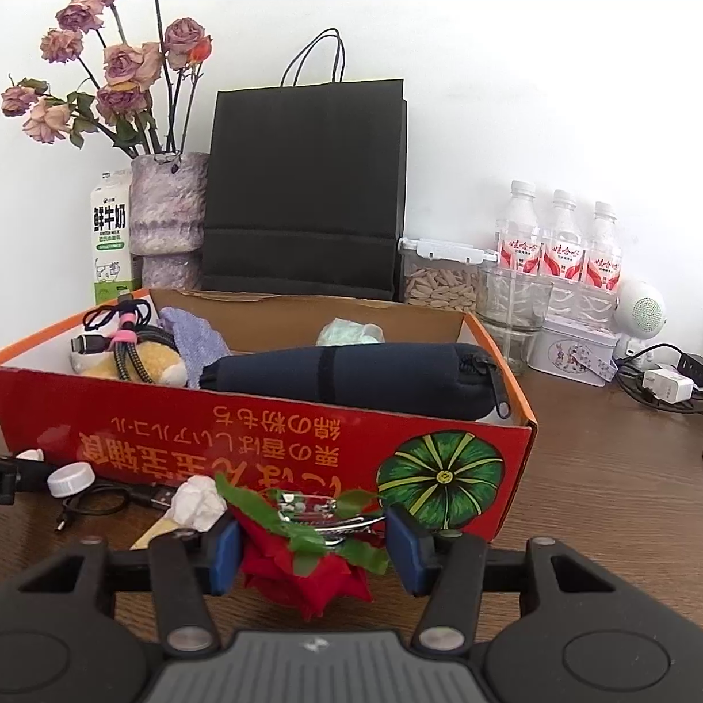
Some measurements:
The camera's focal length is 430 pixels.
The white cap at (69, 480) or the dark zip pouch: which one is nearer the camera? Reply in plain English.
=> Pretty sure it's the dark zip pouch.
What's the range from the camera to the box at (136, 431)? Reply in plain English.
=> 212 millimetres, roughly.
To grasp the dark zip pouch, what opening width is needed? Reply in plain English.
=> I'd estimate 26 millimetres.
